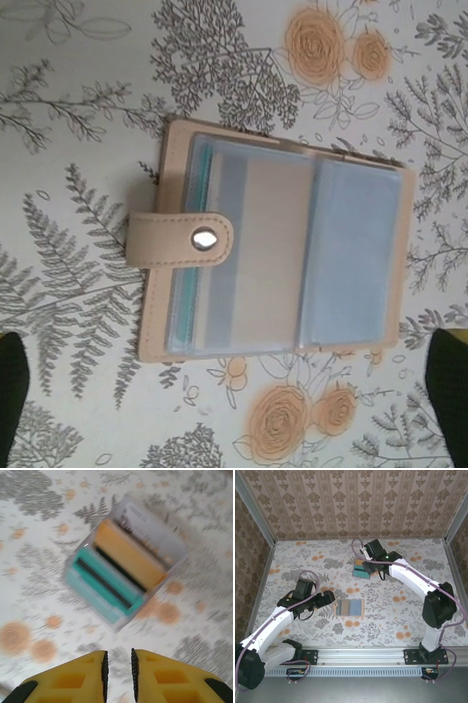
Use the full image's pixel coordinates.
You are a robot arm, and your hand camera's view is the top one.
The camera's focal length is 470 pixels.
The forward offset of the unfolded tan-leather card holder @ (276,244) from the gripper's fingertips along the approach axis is 11.6 centimeters.
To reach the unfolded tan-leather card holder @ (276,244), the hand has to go right.
